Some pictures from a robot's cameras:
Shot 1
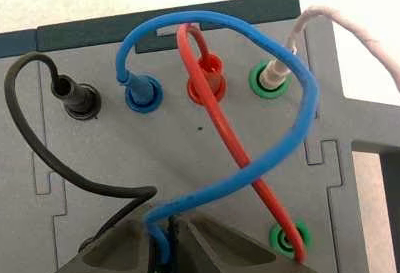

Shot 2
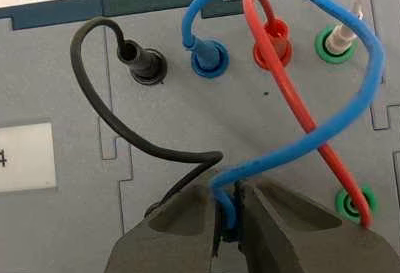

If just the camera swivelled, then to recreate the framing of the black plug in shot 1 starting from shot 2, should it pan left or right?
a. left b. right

b.

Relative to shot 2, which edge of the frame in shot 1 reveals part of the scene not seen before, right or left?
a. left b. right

b.

